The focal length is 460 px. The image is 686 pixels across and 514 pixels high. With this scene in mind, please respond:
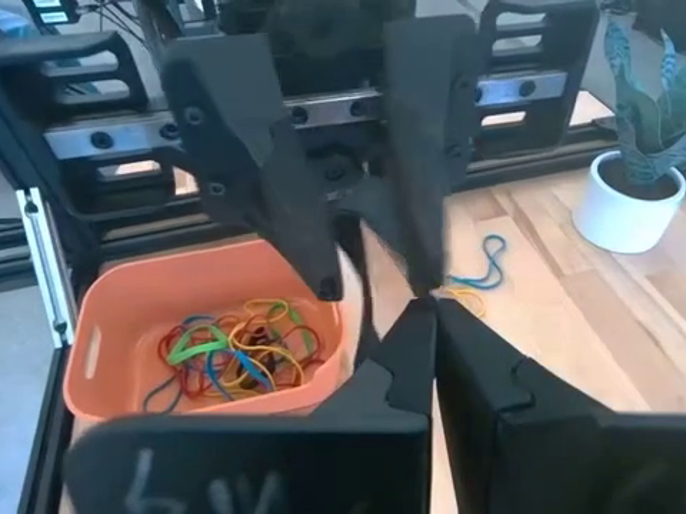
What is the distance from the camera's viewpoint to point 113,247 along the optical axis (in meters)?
0.538

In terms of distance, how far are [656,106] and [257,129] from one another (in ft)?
1.412

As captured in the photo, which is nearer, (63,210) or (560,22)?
(560,22)

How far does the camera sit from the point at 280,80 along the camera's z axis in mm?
154

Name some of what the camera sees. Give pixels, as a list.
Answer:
- thin dark strand (363, 303)

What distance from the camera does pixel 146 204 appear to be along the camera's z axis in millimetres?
167

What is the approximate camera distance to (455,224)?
0.548 meters

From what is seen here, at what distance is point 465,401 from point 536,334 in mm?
402

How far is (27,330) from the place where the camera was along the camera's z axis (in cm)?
47.6

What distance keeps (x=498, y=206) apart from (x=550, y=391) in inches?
21.14

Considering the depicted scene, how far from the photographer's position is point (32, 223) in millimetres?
458

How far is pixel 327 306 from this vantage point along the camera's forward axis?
0.452 metres

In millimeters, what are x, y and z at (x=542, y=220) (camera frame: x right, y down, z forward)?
(243, -44, 545)

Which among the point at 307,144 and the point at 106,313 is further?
the point at 106,313

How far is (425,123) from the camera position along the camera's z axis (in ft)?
0.402

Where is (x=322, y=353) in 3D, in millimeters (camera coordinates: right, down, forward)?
(-18, 89, 433)

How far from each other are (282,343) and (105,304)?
0.501 feet

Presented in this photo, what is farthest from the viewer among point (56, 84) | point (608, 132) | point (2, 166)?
point (608, 132)
